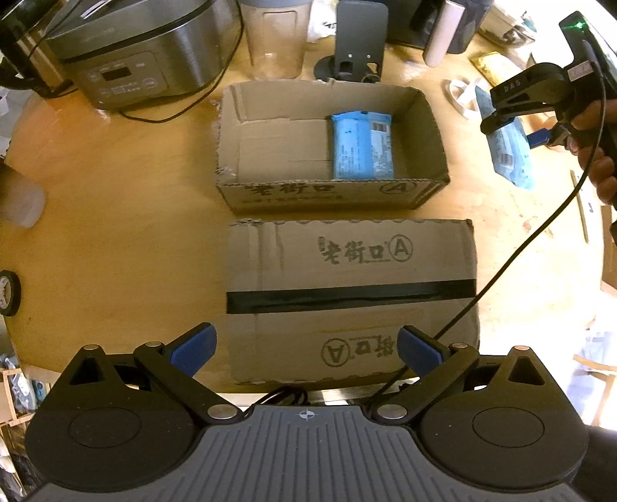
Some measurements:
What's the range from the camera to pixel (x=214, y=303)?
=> 30.3 cm
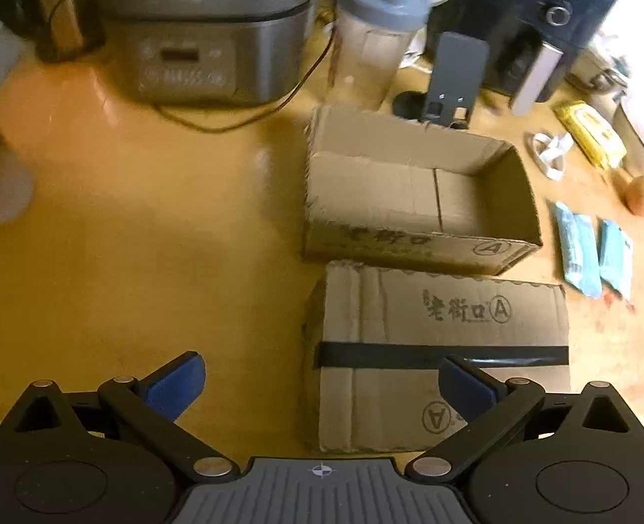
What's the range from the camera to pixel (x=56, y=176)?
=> 34.5 cm
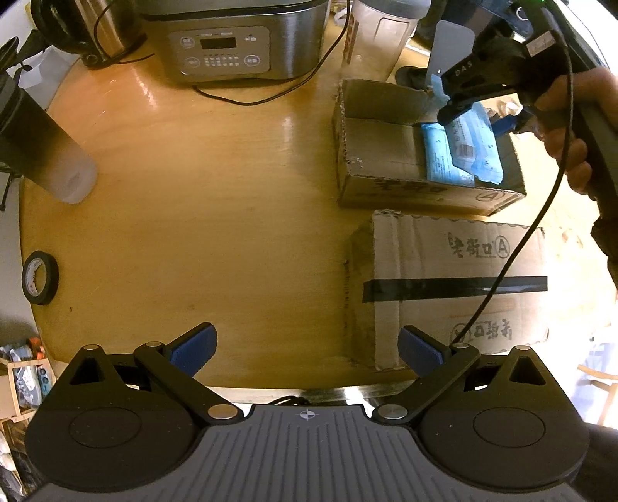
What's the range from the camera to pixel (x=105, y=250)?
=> 29.1 cm
